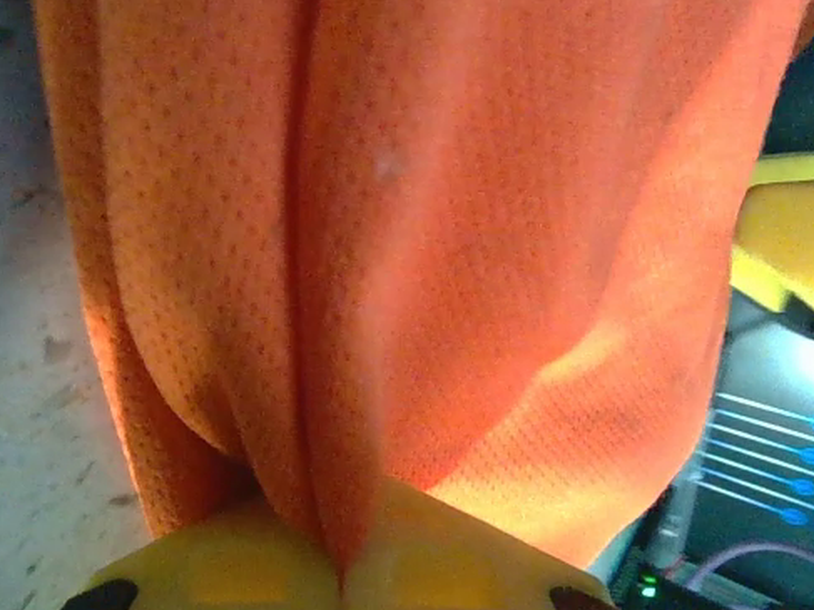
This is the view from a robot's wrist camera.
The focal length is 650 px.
How far is the orange t-shirt at x=465, y=211 from the tool's pointing line, up or down, in the wrist camera image (cm)? Answer: 4 cm up
The orange t-shirt at x=465, y=211 right of the gripper? Answer: yes
